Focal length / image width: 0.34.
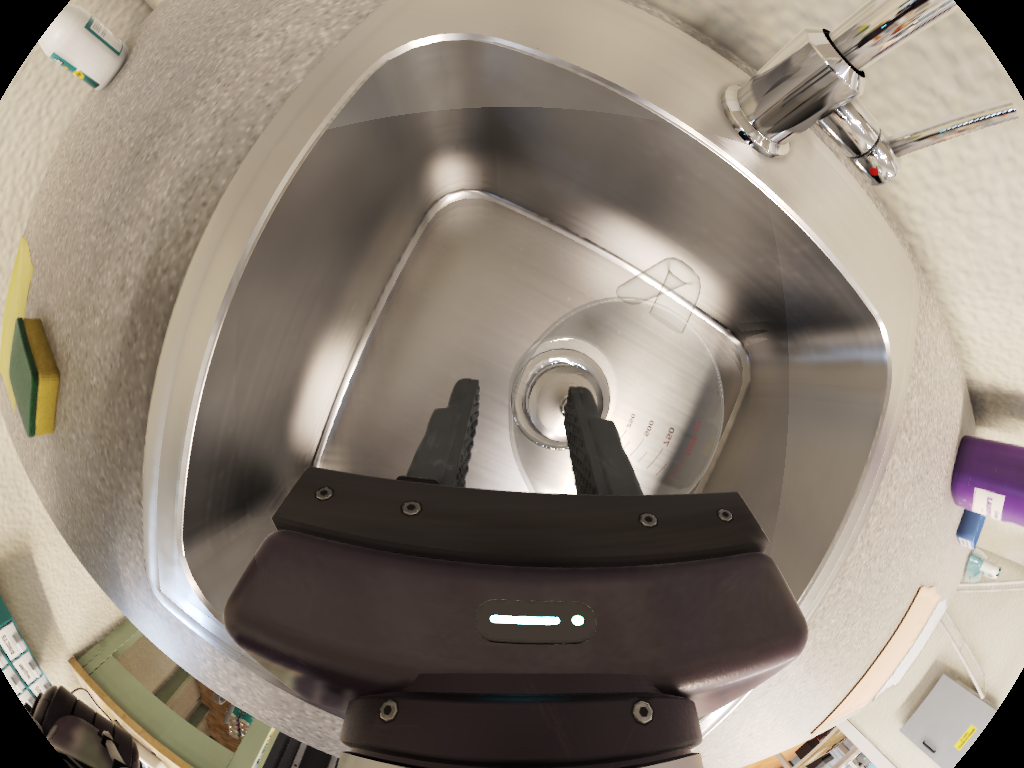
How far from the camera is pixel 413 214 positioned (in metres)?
0.27

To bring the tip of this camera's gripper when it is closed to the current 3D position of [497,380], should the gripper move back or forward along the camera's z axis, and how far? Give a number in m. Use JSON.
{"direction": "forward", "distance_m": 0.142}

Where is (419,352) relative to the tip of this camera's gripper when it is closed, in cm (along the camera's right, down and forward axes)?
(-8.5, -3.6, 13.6)

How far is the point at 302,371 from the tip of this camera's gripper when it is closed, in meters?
0.16

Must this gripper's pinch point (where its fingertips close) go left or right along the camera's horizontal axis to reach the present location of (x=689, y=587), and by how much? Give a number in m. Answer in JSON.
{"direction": "right", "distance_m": 0.027}

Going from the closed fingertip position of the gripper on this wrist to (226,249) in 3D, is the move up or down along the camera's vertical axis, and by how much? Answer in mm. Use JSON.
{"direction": "up", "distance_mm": 72}

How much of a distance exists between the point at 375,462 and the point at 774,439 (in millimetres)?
373

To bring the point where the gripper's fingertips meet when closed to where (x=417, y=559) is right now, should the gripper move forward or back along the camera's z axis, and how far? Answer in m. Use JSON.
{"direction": "back", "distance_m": 0.107}

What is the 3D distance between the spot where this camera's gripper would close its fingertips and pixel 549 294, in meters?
0.17

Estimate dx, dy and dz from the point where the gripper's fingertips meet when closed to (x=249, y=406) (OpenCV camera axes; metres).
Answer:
(-0.162, 0.005, 0.007)

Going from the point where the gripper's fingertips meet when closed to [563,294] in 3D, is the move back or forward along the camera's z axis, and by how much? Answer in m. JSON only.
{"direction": "forward", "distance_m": 0.142}

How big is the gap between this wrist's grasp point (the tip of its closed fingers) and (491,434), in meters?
0.15

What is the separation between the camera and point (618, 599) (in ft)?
0.16

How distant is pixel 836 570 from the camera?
161 millimetres

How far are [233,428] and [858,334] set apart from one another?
43.9 centimetres

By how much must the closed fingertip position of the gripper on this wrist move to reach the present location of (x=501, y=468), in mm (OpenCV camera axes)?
(-14, 68, 148)

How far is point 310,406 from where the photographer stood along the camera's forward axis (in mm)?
252

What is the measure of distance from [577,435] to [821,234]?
0.650ft

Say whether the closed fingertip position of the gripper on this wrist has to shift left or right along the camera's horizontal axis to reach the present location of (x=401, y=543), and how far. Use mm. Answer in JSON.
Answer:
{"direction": "left", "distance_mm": 26}

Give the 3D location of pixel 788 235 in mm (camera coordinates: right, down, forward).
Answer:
(170, -92, 157)
